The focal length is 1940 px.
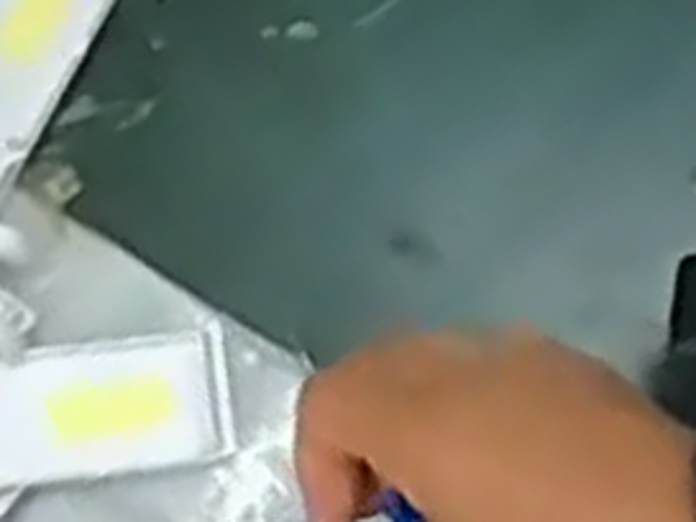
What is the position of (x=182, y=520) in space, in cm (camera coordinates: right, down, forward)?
(-4.6, 7.2, 54.7)

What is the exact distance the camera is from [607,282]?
57.1 cm

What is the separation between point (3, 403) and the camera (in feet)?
1.802

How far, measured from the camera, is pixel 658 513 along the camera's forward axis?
457 millimetres

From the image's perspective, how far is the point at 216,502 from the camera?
1.797 ft

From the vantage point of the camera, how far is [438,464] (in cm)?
48.4

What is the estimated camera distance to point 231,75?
1.943 ft

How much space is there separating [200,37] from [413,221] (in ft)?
0.285

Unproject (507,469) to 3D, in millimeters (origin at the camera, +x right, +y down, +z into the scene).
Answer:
(39, 51, 472)

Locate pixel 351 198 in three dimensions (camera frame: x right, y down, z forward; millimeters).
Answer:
(1, -19, 582)

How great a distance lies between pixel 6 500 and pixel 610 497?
177mm

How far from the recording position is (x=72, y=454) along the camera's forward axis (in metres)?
0.546

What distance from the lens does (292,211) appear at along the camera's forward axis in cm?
58.0

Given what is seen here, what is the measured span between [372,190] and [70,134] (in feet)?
0.302

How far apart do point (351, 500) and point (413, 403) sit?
0.039 meters

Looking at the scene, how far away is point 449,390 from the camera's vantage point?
489 mm
